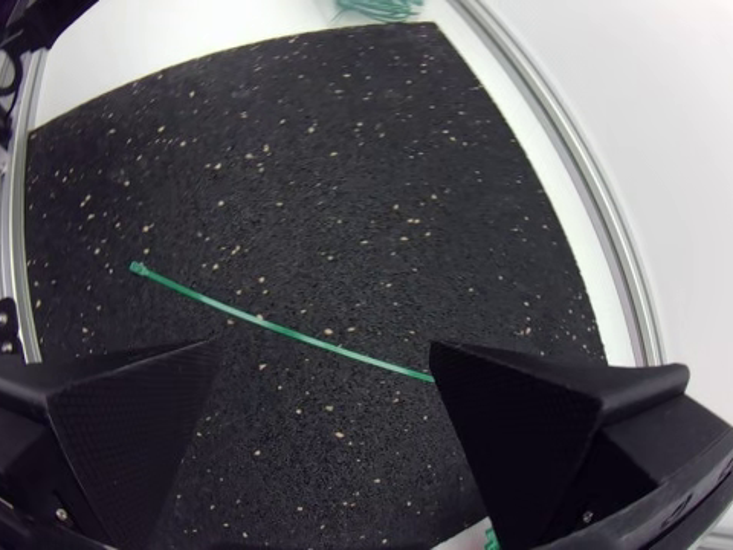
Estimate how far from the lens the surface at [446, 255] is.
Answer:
33.1 centimeters.
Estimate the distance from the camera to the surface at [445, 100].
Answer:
37.4 centimeters.
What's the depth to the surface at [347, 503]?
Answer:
26.3 centimeters.
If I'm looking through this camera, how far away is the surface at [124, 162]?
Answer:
27.7 centimeters.
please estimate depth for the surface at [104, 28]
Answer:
31.2 centimeters.
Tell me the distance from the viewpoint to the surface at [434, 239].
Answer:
33.1 centimeters.
